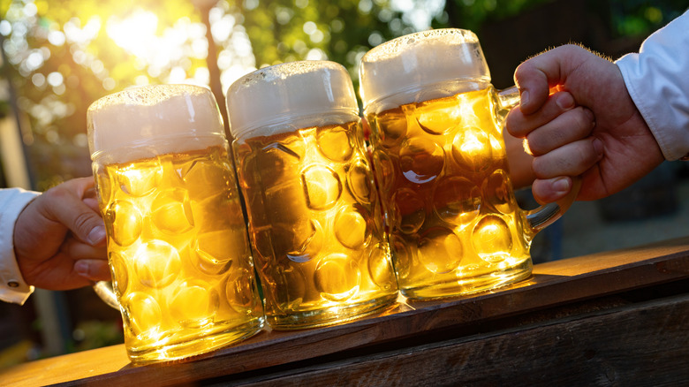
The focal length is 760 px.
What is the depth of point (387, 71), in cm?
57.0
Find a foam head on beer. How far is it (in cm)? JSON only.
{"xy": [153, 122], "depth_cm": 55.1}
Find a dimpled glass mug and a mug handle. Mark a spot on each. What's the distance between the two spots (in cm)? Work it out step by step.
Dimpled glass mug: at (172, 223), depth: about 54.2 cm
Mug handle: at (545, 209), depth: about 58.6 cm
Difference across the image: about 27.7 cm
Depth difference = 58.6 - 54.2 = 4.4 cm
Straight-line distance = sqrt(difference across the image^2 + depth difference^2) = sqrt(27.7^2 + 4.4^2) = 28.0 cm
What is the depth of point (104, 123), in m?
0.56
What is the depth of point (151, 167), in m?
0.55
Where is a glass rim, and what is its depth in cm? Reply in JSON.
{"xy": [417, 39], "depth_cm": 56.8}
